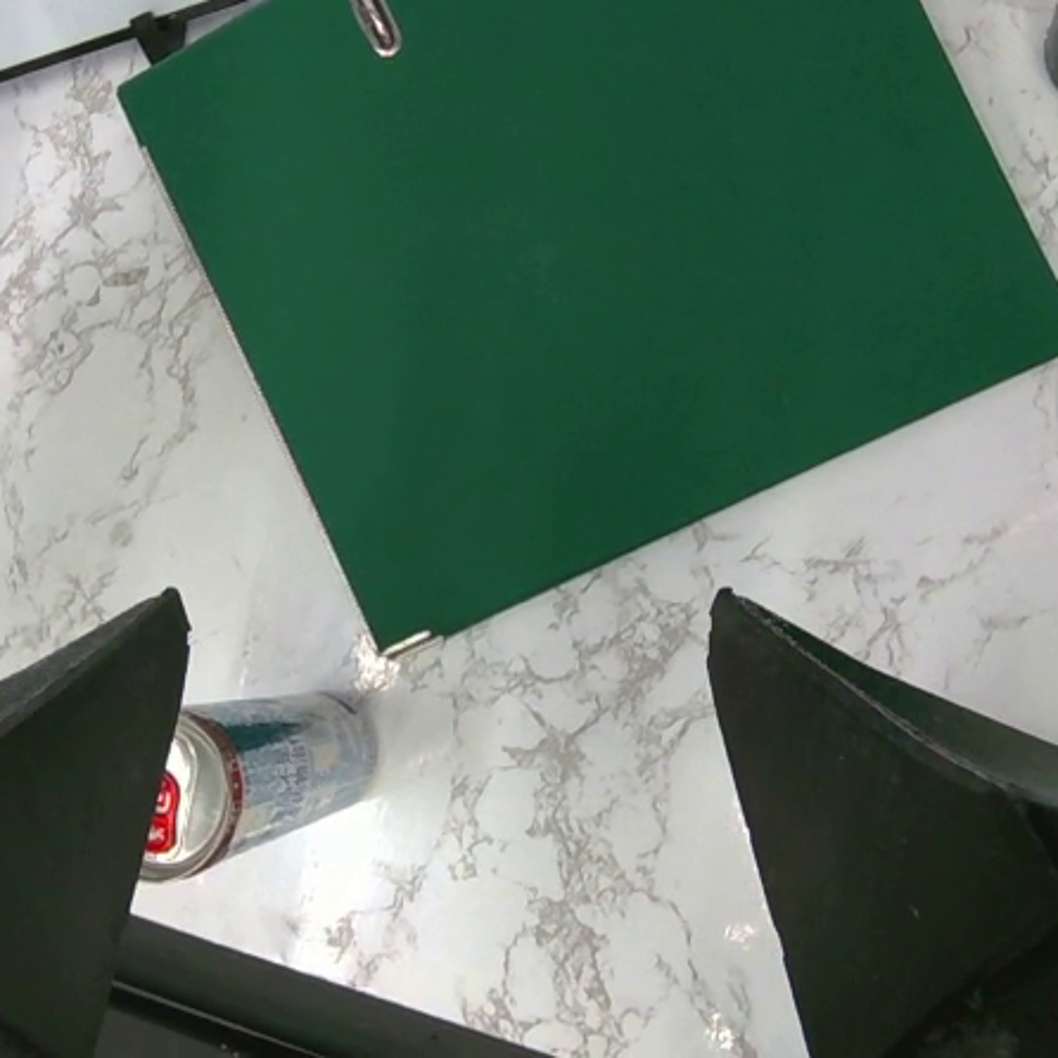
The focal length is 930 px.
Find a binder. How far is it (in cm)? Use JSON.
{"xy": [589, 226], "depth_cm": 38.4}
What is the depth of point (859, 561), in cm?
37.0
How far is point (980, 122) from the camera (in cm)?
38.8
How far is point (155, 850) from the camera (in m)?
0.28
